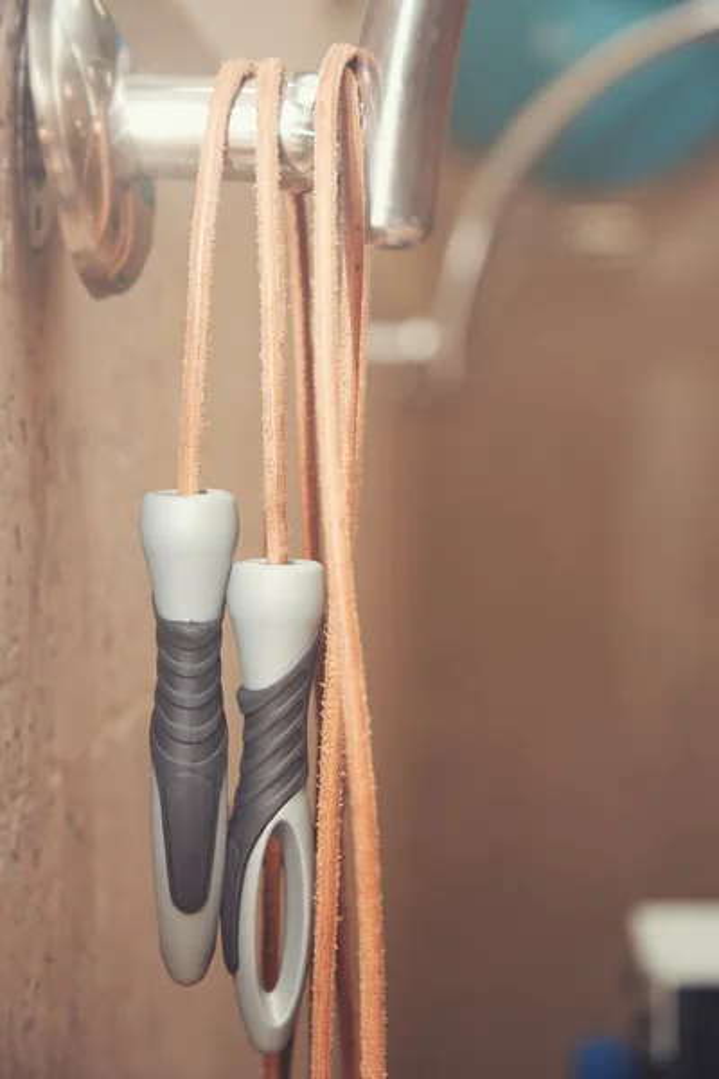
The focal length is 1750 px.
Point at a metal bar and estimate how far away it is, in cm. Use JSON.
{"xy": [182, 126], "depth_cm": 58.2}
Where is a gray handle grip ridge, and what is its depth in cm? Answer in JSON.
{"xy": [265, 779], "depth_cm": 54.0}
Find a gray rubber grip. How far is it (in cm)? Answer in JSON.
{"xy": [189, 792], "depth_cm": 54.1}
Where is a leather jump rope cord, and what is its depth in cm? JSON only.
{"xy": [204, 272], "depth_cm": 53.4}
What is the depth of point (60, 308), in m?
0.621
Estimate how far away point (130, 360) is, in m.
0.693
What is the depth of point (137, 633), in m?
0.683
